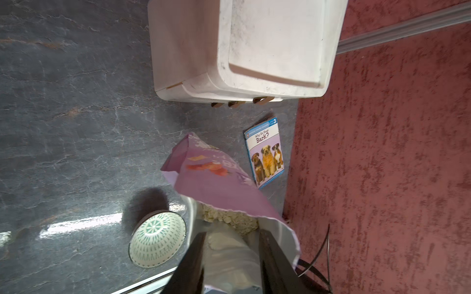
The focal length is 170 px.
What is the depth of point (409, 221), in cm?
50.5
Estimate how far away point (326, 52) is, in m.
0.324
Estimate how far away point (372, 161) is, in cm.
57.9
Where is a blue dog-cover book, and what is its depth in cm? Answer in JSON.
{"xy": [262, 135], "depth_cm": 59.4}
